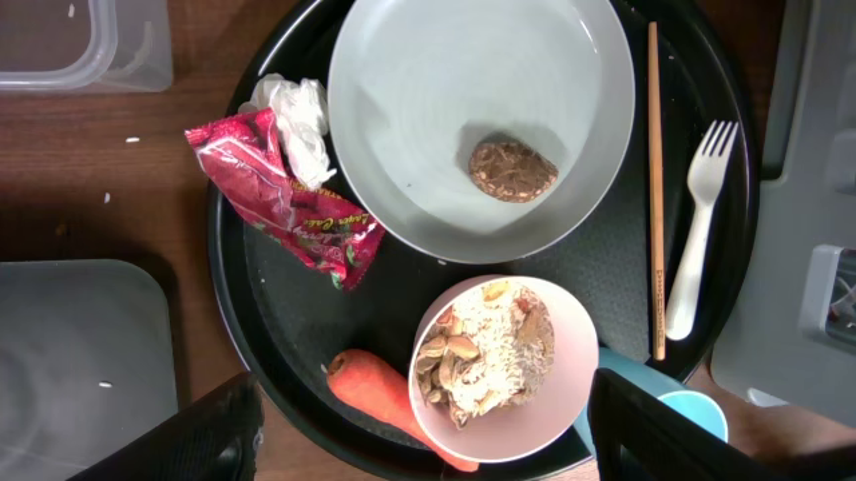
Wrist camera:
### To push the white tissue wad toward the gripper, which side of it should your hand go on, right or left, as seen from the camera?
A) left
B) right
A)

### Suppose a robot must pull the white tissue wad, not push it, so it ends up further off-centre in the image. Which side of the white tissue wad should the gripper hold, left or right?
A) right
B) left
B)

